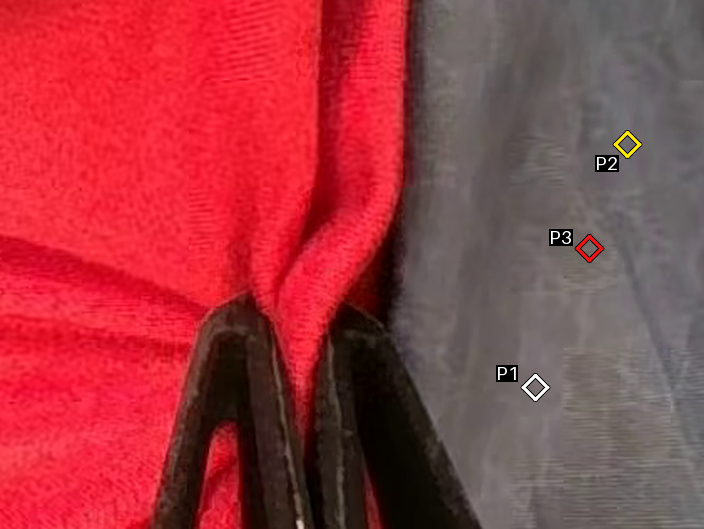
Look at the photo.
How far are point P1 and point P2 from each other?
The actual distance between point P1 and point P2 is close to 1.2 inches.
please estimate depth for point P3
From the look of it, point P3 is 5.2 inches from the camera.
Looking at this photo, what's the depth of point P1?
The estimated depth of point P1 from the camera is 5.3 inches.
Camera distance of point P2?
The camera sees point P2 at a depth of 5.0 inches.
